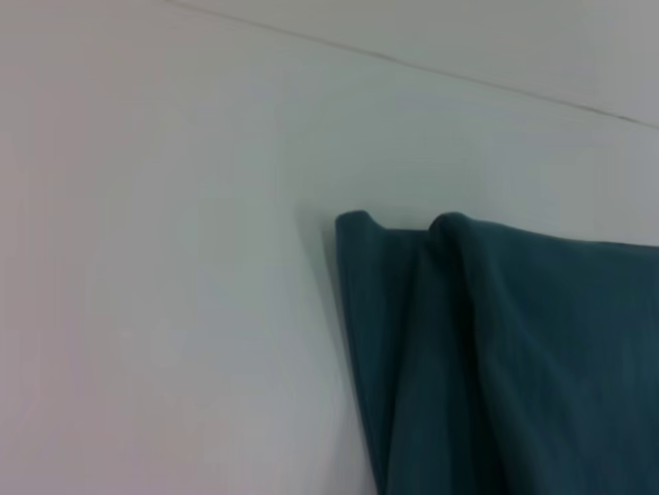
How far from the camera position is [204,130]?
0.852ft

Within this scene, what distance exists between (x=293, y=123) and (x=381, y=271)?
83mm

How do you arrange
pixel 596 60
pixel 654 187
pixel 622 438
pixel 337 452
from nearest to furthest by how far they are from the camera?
1. pixel 337 452
2. pixel 622 438
3. pixel 654 187
4. pixel 596 60

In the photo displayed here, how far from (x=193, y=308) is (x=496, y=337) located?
0.112 meters

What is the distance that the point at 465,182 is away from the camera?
1.017 feet

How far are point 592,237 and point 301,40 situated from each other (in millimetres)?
180

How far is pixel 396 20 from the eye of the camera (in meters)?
0.365

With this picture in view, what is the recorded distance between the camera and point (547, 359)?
0.243 metres

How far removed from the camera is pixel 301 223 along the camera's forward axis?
0.254 meters

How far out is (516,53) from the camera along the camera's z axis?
0.399 metres

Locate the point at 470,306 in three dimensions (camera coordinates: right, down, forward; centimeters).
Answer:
(5.9, 2.2, 25.1)

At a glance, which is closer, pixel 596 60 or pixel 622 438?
pixel 622 438

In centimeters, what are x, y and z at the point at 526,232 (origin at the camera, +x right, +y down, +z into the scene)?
(9.1, -0.8, 28.1)

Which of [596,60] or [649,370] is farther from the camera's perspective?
[596,60]

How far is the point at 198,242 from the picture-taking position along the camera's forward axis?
22.9 centimetres

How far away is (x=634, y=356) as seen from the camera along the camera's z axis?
0.865 feet

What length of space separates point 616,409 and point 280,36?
22.6 cm

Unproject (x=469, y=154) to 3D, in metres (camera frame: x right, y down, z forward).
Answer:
(0.075, -0.050, 0.323)

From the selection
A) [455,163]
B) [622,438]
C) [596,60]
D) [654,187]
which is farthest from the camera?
[596,60]

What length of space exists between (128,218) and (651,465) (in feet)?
0.711

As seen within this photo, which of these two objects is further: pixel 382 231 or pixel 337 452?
pixel 382 231

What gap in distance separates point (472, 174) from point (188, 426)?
192mm

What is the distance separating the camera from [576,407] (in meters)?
0.238
